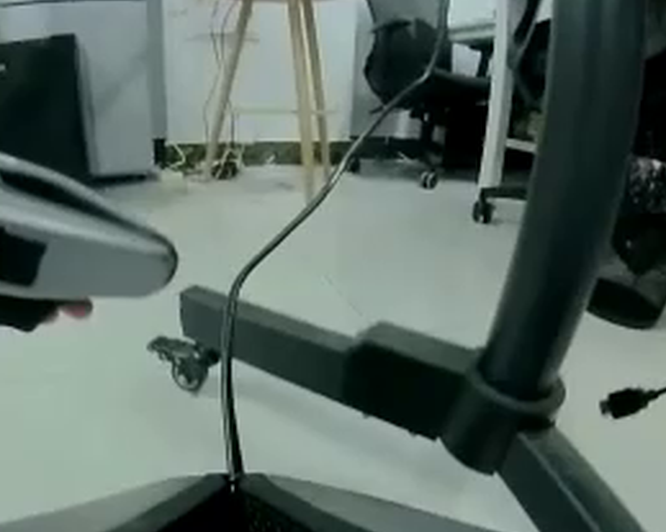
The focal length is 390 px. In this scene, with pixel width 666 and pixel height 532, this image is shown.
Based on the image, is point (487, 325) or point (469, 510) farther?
point (487, 325)

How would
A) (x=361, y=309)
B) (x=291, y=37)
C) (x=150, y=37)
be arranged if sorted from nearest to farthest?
(x=361, y=309), (x=291, y=37), (x=150, y=37)

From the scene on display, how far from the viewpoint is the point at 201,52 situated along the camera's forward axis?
157.4cm

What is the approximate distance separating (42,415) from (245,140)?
166.5 cm

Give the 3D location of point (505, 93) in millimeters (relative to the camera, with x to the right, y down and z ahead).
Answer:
(568, -546, 1223)

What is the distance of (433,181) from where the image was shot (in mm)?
1611

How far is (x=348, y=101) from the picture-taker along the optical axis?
199.9 centimetres

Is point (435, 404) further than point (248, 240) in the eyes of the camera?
No

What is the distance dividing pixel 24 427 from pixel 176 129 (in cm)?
163.1

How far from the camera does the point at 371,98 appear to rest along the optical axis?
203.6 cm

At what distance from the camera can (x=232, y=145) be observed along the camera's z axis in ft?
5.60

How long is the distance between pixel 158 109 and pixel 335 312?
1.48 m

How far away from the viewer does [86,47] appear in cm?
109.1

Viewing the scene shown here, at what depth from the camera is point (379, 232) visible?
3.242 feet

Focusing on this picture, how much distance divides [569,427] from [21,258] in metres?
0.52

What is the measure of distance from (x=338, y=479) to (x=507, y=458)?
0.15 m

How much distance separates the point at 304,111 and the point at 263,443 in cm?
99.7

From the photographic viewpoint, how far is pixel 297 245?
845mm

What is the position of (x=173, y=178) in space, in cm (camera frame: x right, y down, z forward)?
(-64.0, -37.1, 149.5)

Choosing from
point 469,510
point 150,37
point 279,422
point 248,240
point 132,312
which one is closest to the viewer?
point 469,510

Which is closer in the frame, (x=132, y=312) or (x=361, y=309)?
(x=132, y=312)

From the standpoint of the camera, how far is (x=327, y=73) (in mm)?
1895

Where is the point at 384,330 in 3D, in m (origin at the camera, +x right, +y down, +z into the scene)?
(0.038, 0.047, 0.290)
